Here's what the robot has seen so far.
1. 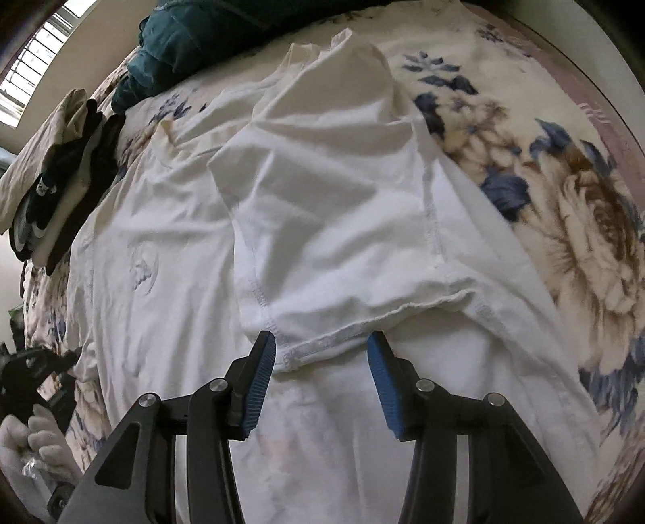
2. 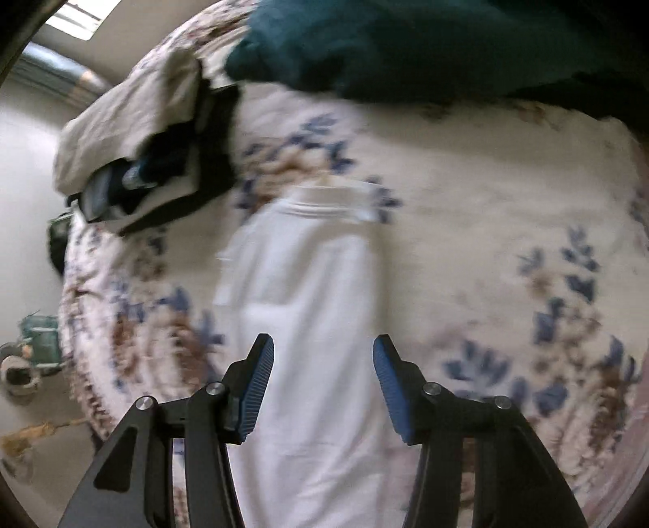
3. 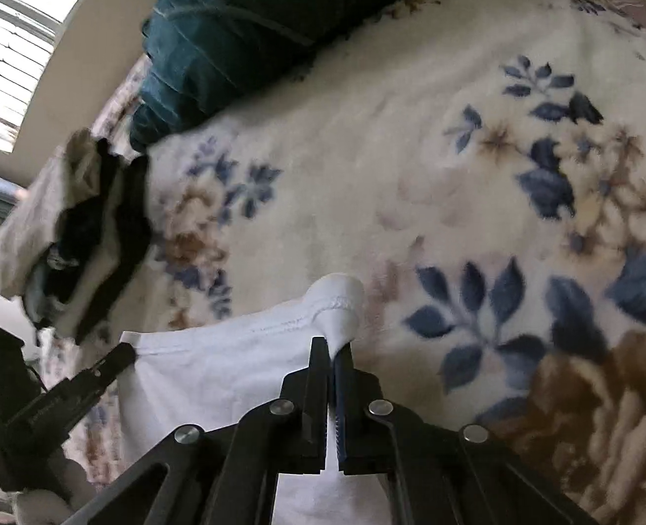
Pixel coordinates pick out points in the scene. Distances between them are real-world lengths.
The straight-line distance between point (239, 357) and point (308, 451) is 116 mm.
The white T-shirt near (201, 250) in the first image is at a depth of 166 mm.
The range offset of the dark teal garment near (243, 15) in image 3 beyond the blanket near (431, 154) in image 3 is 41 mm.
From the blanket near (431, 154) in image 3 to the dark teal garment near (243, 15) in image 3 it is 227 mm.
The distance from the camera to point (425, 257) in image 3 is 157 mm.
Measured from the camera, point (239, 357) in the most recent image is 173 mm away.
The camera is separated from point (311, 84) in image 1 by 133 mm.
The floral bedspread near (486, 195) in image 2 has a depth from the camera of 189 mm.
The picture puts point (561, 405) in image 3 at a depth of 100 mm.
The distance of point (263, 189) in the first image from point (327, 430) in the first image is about 152 mm.
